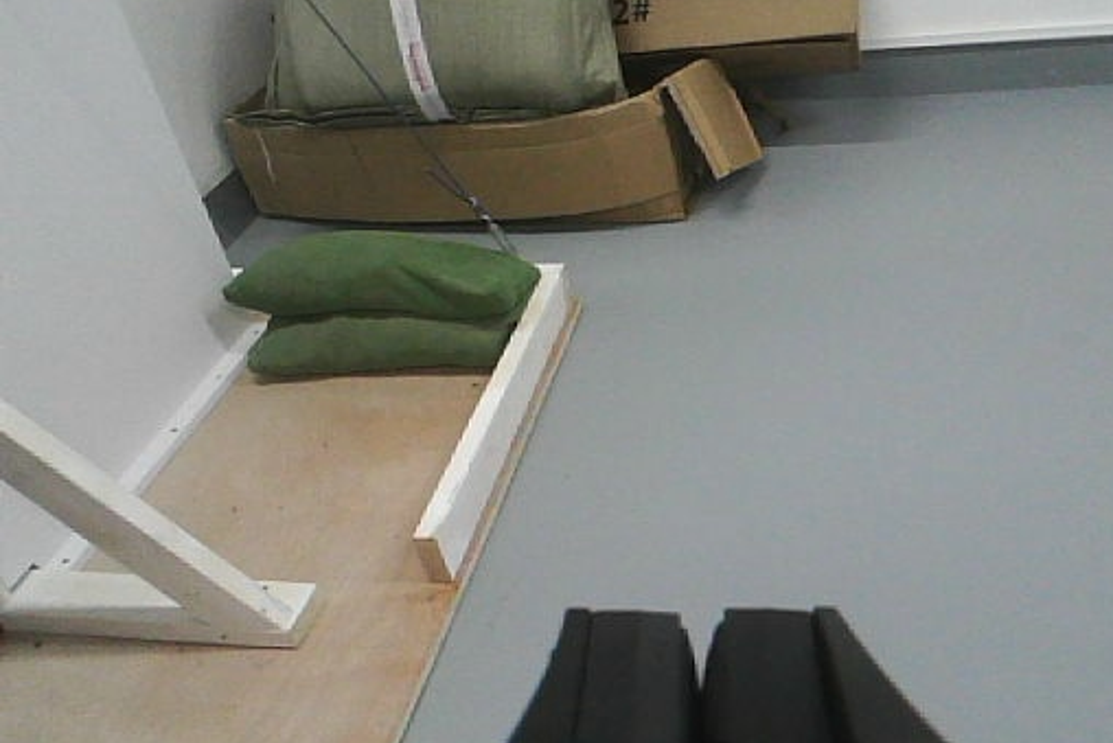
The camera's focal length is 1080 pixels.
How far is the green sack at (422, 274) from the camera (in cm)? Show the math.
True span ≈ 45.8 cm
Edge pixels: (246, 270), (538, 278)
Span in the image = √((538 − 246)² + (278 − 270)²) = 292 px
Distance from the camera = focal length × true span / span in the image = 1080 × 45.8 / 292 = 169.4 cm
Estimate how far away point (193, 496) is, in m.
1.577
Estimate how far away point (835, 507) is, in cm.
142.6
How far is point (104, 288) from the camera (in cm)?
155.7
